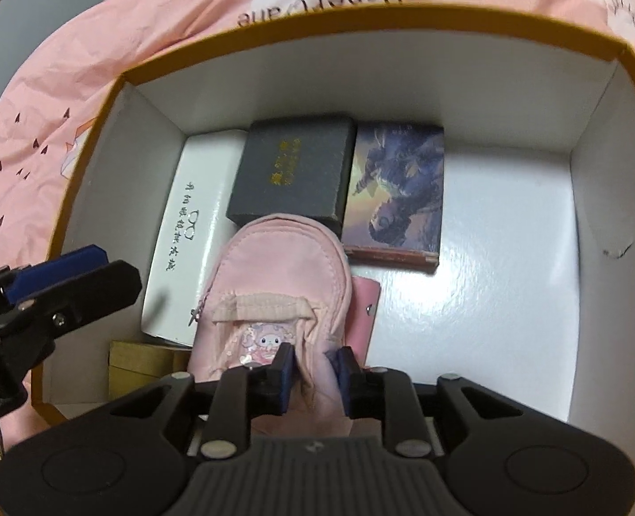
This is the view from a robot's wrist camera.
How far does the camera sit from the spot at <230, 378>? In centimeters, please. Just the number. 8.7
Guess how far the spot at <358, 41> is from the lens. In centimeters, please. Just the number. 13.0
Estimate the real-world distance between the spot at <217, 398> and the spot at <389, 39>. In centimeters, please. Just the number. 15.6
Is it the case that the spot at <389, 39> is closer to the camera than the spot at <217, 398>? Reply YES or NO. NO.
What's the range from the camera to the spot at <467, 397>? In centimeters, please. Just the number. 7.7
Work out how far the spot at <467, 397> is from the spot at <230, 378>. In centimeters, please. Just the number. 6.7
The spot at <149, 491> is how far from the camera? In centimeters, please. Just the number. 3.8
